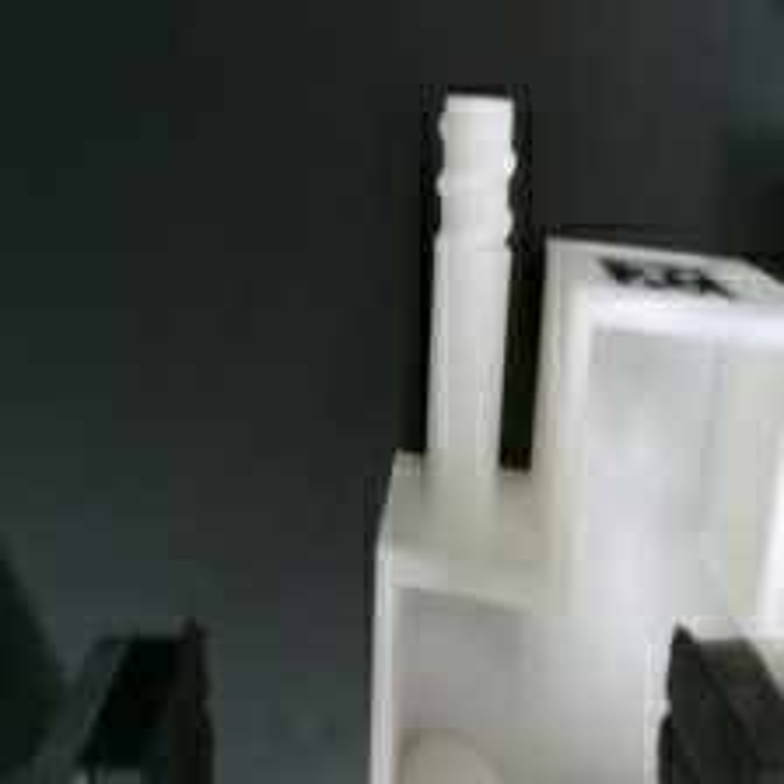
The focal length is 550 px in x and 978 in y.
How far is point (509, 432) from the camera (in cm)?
12.8
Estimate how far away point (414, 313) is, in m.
0.126
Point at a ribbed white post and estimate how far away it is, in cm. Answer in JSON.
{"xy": [481, 264], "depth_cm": 10.2}
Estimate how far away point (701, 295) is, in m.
0.092
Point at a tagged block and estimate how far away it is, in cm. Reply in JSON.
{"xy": [666, 386], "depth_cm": 12.0}
